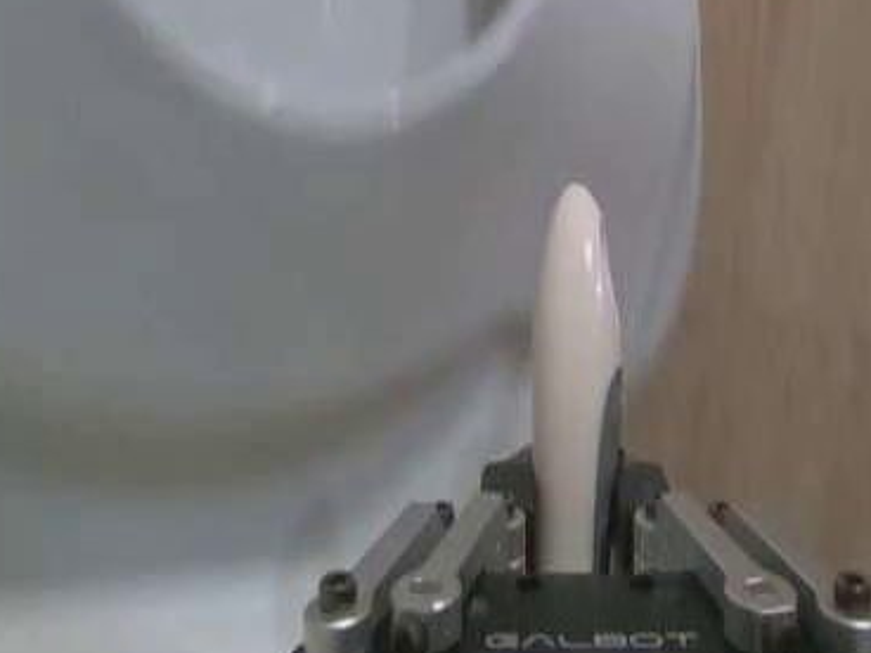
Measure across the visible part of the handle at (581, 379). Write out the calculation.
Actual size: about 2.1 cm
Endpoints: (533, 379), (621, 379)
Size in the image = 621 - 533 = 88 px
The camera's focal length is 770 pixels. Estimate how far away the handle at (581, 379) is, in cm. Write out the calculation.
Distance = focal length * actual size / size in the image = 770 * 2.1 / 88 = 18.4 cm
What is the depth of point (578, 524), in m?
0.176
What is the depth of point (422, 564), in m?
0.132
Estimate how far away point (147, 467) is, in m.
0.216
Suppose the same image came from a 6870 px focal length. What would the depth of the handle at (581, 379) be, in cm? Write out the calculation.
Distance = focal length * actual size / size in the image = 6870 * 2.1 / 88 = 163.9 cm
